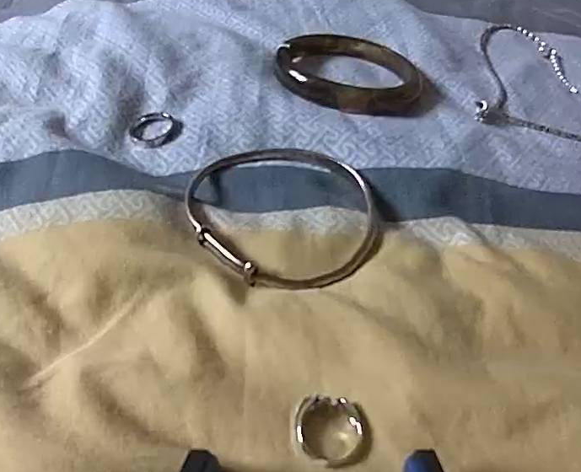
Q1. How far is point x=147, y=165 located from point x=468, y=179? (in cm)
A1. 13.2

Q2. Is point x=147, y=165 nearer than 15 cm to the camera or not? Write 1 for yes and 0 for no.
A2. 0

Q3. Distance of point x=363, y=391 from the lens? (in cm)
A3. 14.0

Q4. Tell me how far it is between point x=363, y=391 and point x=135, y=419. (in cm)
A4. 6.4

